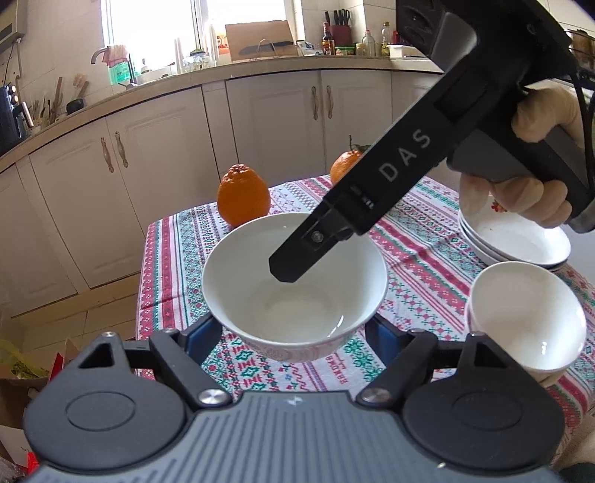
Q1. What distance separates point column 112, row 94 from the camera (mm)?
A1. 1010 mm

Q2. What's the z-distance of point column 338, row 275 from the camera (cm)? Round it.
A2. 18 cm

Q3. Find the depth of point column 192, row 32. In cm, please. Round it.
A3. 107 cm

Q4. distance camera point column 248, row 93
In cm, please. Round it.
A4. 90 cm

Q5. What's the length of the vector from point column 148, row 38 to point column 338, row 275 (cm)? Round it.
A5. 161 cm

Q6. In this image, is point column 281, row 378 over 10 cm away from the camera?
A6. yes

